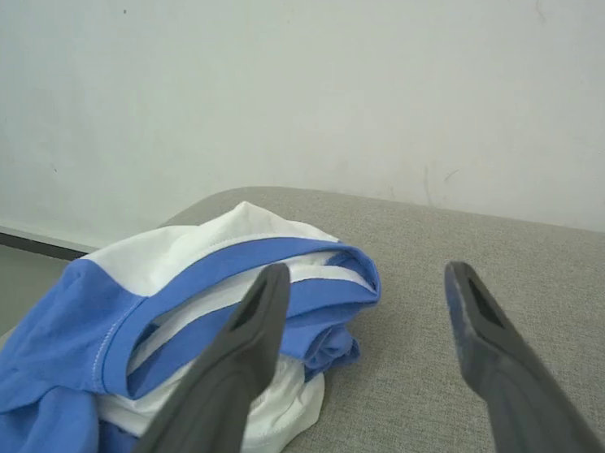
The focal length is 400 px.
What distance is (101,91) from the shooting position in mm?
836

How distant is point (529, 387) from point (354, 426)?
0.645 ft

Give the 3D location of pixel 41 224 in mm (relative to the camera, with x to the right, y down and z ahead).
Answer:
(-656, -6, 1157)

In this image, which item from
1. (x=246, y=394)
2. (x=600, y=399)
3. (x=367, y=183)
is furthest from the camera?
(x=367, y=183)

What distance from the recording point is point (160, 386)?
223 millimetres

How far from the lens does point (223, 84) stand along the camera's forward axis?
712mm

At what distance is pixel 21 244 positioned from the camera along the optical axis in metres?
1.254

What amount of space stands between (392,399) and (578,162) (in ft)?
1.551

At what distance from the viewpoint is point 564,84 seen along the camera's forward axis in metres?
0.476

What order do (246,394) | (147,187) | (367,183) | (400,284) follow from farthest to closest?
(147,187), (367,183), (400,284), (246,394)

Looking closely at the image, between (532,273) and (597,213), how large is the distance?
0.308 metres

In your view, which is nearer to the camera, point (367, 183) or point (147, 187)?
point (367, 183)

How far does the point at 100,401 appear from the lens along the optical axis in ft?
0.738

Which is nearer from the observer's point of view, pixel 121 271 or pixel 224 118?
pixel 121 271

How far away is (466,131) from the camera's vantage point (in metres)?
0.566

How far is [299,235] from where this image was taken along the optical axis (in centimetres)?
26.9

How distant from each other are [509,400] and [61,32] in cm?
95.8

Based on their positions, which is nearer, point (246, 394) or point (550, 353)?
point (246, 394)

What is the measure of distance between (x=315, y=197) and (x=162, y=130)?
1.387 ft

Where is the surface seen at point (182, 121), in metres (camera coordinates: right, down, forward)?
(-0.215, -0.192, 0.787)

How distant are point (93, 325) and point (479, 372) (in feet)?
0.728

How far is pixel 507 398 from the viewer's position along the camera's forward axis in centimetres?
6.3

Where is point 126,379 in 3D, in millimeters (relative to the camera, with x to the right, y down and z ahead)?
(-87, 77, 223)
